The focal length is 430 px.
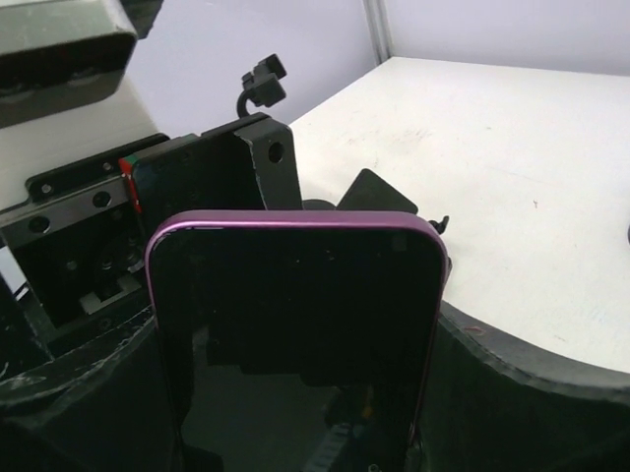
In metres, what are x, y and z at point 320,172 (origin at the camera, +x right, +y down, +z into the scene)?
(0.008, -0.099, 0.662)

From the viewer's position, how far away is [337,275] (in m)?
0.102

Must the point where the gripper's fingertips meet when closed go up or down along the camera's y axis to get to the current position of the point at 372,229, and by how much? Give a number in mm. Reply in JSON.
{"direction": "up", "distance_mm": 21}

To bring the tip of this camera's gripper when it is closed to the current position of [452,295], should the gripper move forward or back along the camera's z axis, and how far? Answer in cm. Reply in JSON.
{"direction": "forward", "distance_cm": 26.9}

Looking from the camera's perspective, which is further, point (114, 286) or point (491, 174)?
point (491, 174)

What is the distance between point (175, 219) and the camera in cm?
9.9

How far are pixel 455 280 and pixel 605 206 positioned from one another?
176 mm

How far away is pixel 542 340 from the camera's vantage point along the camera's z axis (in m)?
0.357

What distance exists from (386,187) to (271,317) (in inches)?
12.72

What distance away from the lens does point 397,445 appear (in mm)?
126

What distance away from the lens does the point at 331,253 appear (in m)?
0.100

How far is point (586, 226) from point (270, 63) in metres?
0.361

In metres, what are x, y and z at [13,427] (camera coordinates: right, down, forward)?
(-0.033, 0.021, 0.044)

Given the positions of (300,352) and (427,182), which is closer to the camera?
(300,352)

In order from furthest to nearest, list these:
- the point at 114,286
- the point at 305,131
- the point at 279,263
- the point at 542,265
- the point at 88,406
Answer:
the point at 305,131
the point at 542,265
the point at 114,286
the point at 279,263
the point at 88,406

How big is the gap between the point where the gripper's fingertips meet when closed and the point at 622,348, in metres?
0.313

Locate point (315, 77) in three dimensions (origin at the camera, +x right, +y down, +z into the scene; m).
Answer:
(0.000, -0.326, 0.872)

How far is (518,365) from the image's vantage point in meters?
0.083

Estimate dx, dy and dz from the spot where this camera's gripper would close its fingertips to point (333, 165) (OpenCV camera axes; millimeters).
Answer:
(34, -129, 518)

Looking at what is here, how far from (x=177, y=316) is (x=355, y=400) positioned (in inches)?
2.18

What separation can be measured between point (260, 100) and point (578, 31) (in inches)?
20.37

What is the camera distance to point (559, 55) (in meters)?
0.670

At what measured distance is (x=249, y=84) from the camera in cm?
41.7

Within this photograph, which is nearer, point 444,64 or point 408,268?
point 408,268

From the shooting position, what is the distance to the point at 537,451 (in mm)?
73

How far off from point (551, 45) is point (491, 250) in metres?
0.424

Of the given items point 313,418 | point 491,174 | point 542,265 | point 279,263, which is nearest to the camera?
point 279,263
